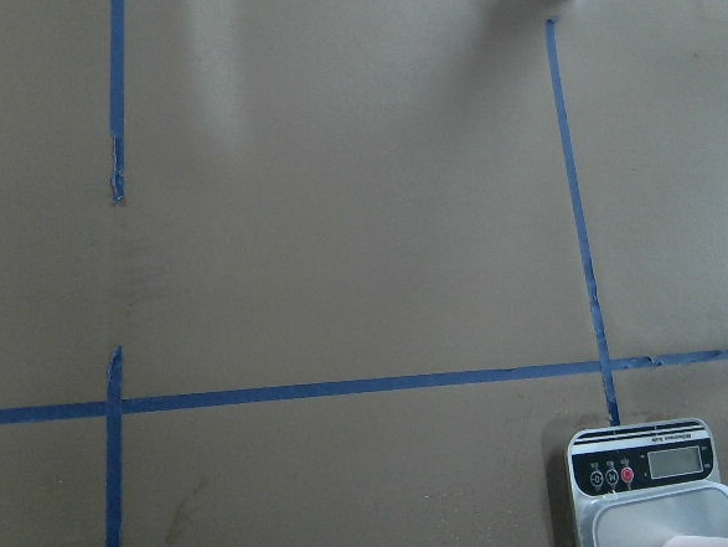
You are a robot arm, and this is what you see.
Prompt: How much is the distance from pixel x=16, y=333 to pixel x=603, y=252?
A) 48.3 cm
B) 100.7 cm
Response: A

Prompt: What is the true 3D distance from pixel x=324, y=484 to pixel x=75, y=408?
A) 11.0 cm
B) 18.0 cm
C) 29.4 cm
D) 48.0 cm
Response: B

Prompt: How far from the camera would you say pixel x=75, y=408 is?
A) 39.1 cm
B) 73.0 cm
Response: A

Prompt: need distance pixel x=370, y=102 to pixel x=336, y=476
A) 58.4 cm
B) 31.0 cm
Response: B

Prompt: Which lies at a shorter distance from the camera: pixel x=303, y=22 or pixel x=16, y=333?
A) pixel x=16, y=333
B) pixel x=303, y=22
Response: A

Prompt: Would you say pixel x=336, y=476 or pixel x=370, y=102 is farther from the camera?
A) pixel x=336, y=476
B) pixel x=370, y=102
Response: B

